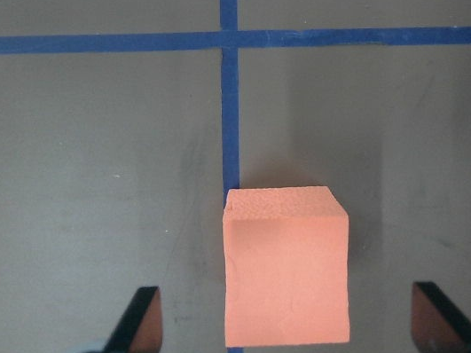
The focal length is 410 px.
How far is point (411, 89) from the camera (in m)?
0.239
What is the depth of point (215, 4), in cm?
23.4
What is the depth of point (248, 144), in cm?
24.4
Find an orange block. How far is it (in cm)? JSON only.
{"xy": [285, 234], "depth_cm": 19.2}
